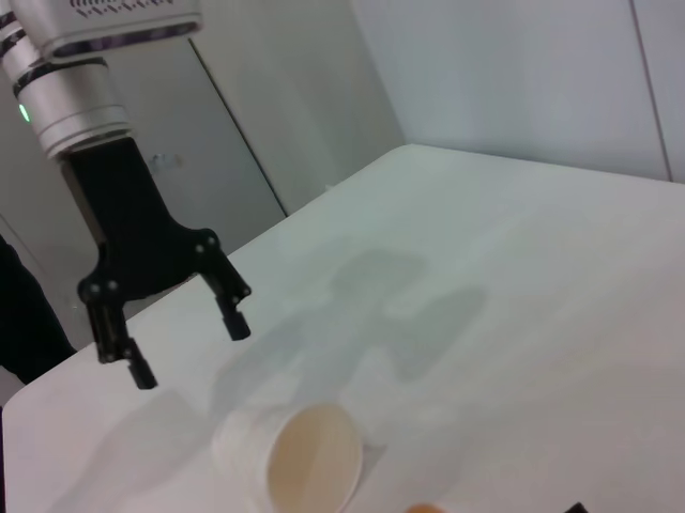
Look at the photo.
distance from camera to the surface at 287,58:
1.206 m
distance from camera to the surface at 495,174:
0.687 m
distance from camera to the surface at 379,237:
0.675 m
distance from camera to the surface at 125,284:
0.360 m
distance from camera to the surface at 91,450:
0.562 m
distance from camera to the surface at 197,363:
0.611 m
